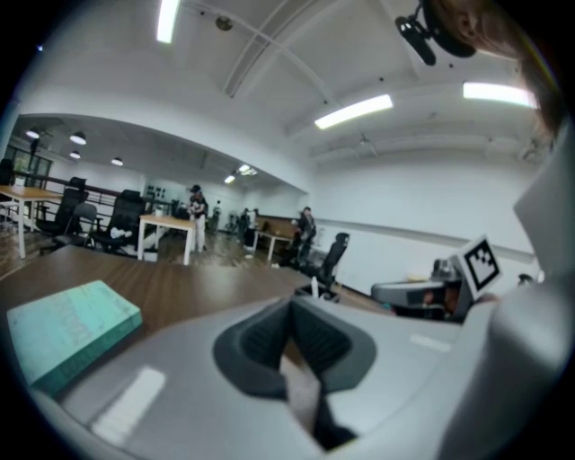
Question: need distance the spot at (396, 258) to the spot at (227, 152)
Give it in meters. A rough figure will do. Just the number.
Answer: 3.71

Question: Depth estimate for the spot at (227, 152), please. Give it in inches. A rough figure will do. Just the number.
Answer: 88

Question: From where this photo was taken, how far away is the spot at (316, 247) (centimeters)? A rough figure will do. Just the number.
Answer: 307

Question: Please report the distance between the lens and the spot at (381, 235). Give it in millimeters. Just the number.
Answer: 2354

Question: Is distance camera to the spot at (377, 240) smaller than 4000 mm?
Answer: yes

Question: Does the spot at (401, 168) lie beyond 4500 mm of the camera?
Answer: no

